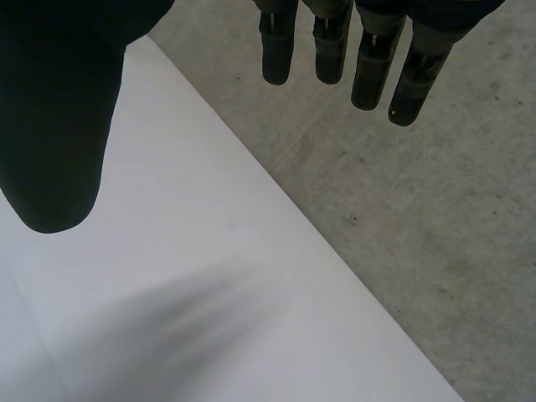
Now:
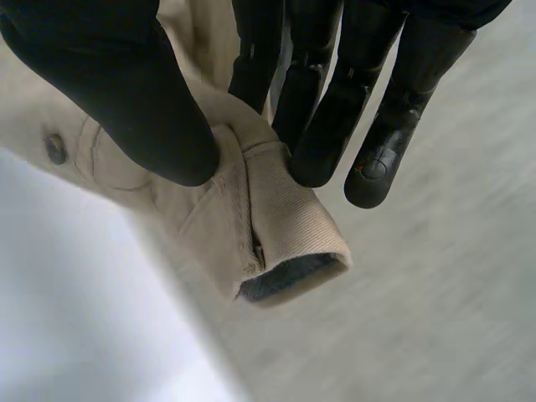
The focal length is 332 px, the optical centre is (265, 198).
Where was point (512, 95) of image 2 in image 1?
out of view
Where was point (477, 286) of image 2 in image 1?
out of view
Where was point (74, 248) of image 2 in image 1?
[199, 150]
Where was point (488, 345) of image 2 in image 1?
out of view
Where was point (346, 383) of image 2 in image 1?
[425, 230]
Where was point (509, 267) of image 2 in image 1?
out of view
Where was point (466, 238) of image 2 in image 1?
out of view
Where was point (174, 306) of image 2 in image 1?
[278, 187]
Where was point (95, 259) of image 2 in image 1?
[215, 156]
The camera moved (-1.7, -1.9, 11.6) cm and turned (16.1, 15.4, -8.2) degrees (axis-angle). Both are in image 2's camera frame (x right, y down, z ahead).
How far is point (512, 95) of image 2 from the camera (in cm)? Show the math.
Match in image 1: out of view, so can't triangulate
Estimated depth: about 53.3 cm
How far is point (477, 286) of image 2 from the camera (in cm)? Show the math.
Match in image 1: out of view, so can't triangulate
Estimated depth: about 48.3 cm
